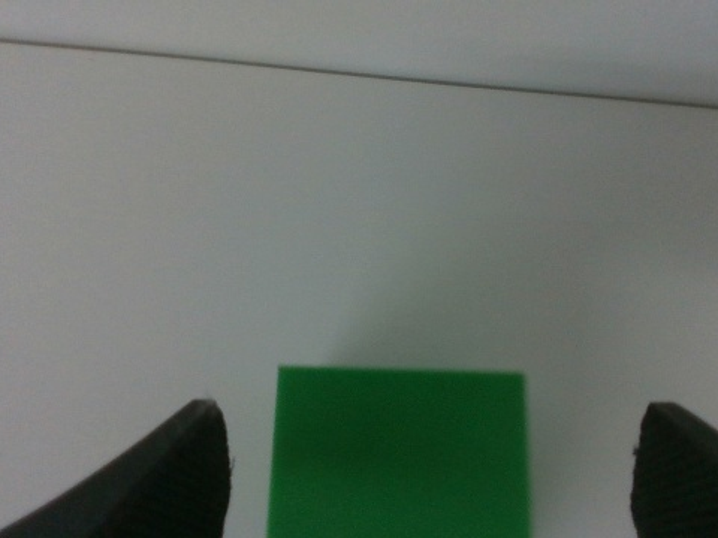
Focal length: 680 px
I need to know if the green cube at column 401, row 452 is closer than 7 cm to the camera. Reply YES or NO.
NO
I need to know if the spot at pixel column 715, row 51 is closer than 40 cm to the camera. Reply YES or NO.
YES
I need to know if the spot at pixel column 296, row 501 is closer than 25 cm to the camera. Reply YES or NO.
YES
I need to know if the spot at pixel column 338, row 326 is closer than 8.3 cm to the camera. Reply YES or NO.
NO
I need to know if the spot at pixel column 346, row 48 is closer than 9 cm to the camera. Reply YES or NO.
NO
I need to know if the spot at pixel column 77, row 502 is closer than 4 cm to the camera. Reply YES or NO.
NO
If I'm looking through this camera, how far away is the spot at pixel column 410, row 29 in cm? Just the number.
19.6
Camera distance of the spot at pixel column 341, row 301 in cm? Just the number.
19.2
